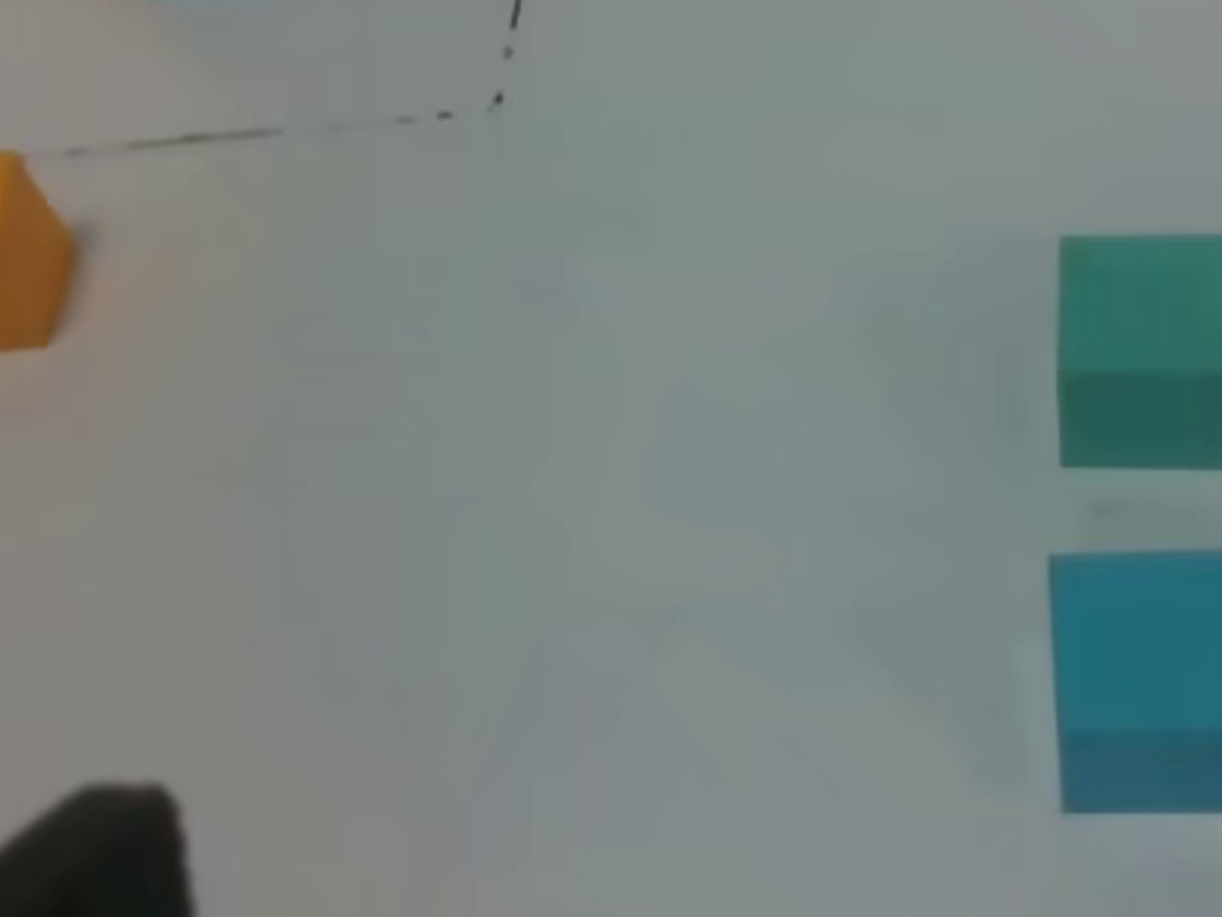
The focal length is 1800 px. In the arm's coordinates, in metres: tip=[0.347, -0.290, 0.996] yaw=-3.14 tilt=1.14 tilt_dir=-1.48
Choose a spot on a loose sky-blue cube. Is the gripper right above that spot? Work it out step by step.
Loose sky-blue cube: pixel (1158, 681)
Spot straight below the gripper: below the image
Error right in the image ~ 0.046 m
Error up in the image ~ 0.135 m
Image right, in the arm's axes = (cos(yaw), sin(yaw)) = (cos(-3.14), sin(-3.14)) = (-1.000, -0.002)
Image up, in the arm's axes = (-sin(yaw), cos(yaw)) = (0.002, -1.000)
Move = error right * image right + error up * image up = 0.046 * (-1.000, -0.002) + 0.135 * (0.002, -1.000) = (-0.046, -0.135) m
Target = tip + move = (0.347, -0.290) + (-0.046, -0.135) = (0.301, -0.425) m
Distance to move = sqrt((-0.046)**2 + (-0.135)**2) = 0.143 m
Lined up (within 0.02 m)? 0.143 >= 0.02, so no
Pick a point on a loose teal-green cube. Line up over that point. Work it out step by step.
Loose teal-green cube: pixel (1152, 350)
Spot straight below the gripper: below the image
Error right in the image ~ 0.058 m
Error up in the image ~ 0.219 m
Image right, in the arm's axes = (cos(yaw), sin(yaw)) = (cos(-3.14), sin(-3.14)) = (-1.000, -0.002)
Image up, in the arm's axes = (-sin(yaw), cos(yaw)) = (0.002, -1.000)
Move = error right * image right + error up * image up = 0.058 * (-1.000, -0.002) + 0.219 * (0.002, -1.000) = (-0.058, -0.219) m
Target = tip + move = (0.347, -0.290) + (-0.058, -0.219) = (0.289, -0.509) m
Distance to move = sqrt((-0.058)**2 + (-0.219)**2) = 0.227 m
Lined up before the move (within 0.02 m)? 0.227 >= 0.02, so no
